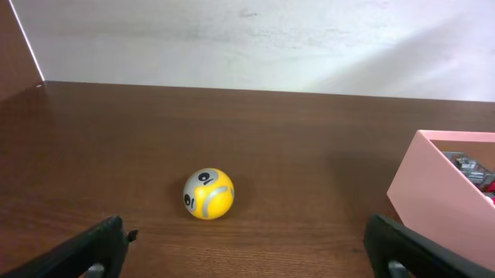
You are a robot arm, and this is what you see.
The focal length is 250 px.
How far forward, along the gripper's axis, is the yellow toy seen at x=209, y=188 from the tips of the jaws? 5.8 in.
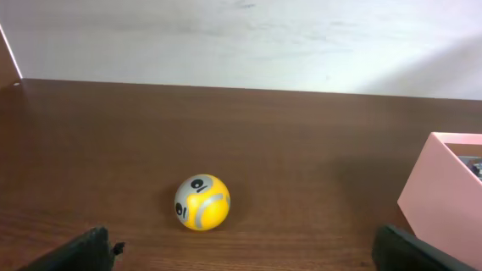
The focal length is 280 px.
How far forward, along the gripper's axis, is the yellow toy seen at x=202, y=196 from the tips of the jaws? 5.8 in.
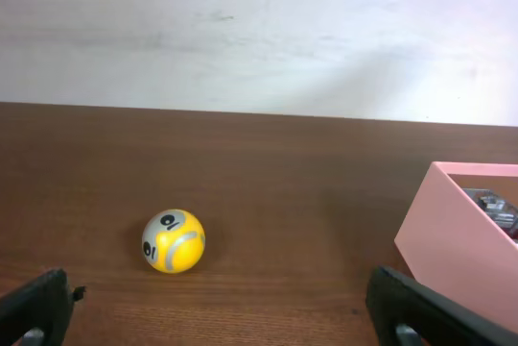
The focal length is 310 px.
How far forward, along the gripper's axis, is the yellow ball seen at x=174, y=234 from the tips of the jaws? 6.0 in.
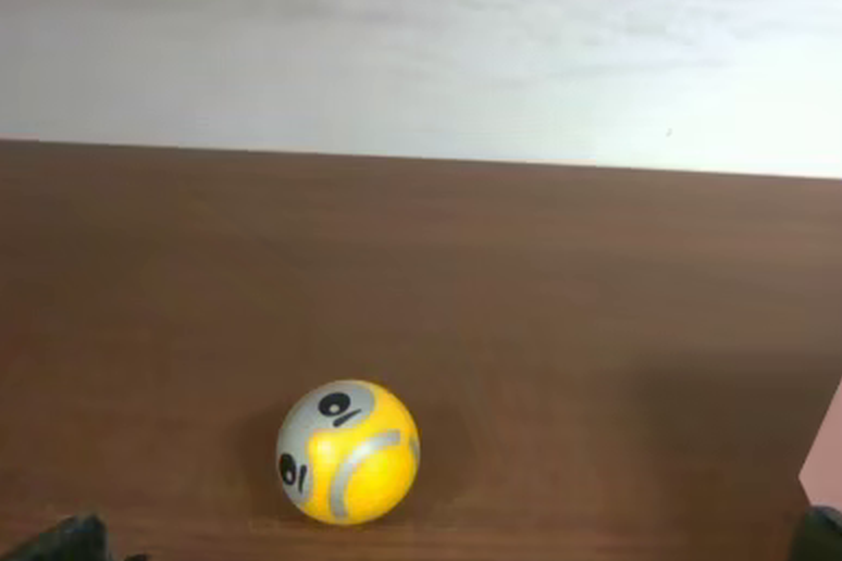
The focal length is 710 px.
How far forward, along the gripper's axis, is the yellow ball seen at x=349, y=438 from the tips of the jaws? 6.0 in.
